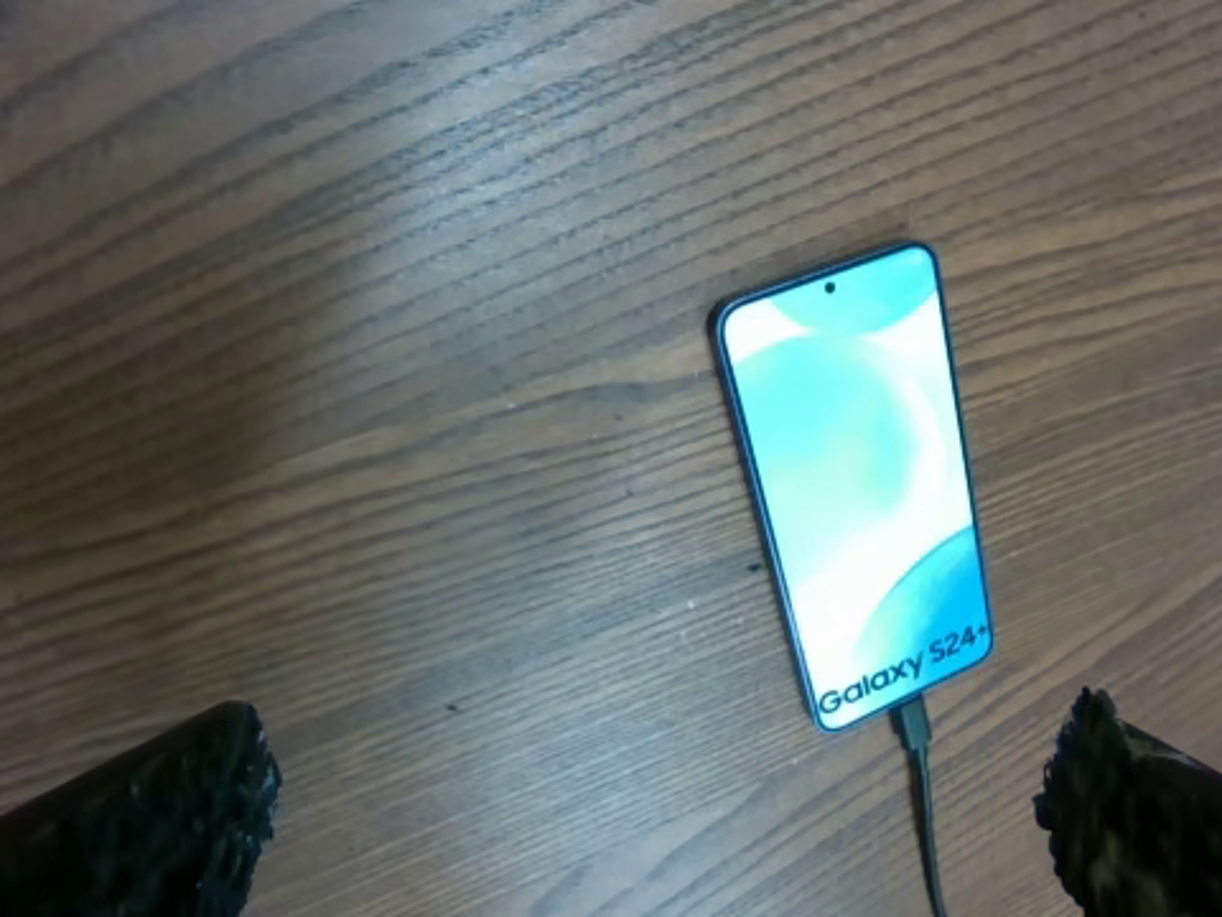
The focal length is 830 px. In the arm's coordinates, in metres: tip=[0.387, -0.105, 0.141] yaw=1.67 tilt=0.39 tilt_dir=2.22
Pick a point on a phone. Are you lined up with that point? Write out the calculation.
Phone: at (831, 340)
Where the gripper would land: (496, 451)
Offset right in the image ≈ 0.099 m
Offset up in the image ≈ 0.029 m
Image right, in the arm's axes = (cos(yaw), sin(yaw)) = (cos(1.67), sin(1.67)) = (-0.099, 0.995)
Image up, in the arm's axes = (-sin(yaw), cos(yaw)) = (-0.995, -0.099)
Move = offset right · image right + offset up · image up = 0.099 · (-0.099, 0.995) + 0.029 · (-0.995, -0.099) = (-0.039, 0.096) m
Goal = tip + move = (0.387, -0.105) + (-0.039, 0.096) = (0.348, -0.009) m
Length of the move = √((-0.039)² + 0.096²) = 0.104 m
Lined up (within 0.02 m)? 0.104 ≥ 0.02, so no
